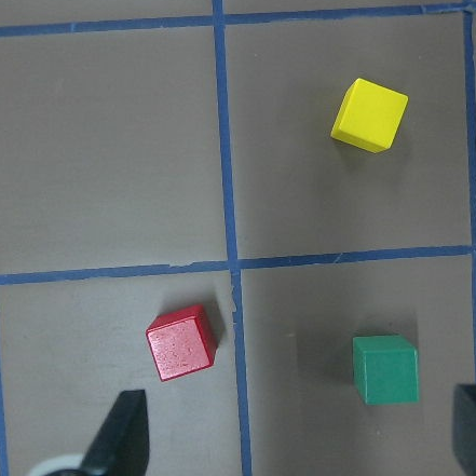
In the camera view, which way is the green block at 384,368 from the red block at 180,342: left or right? -> right
Would the fingertips go beyond being level with the green block at 384,368 if the gripper moved 20 in the way it points? Return a boolean. -> true
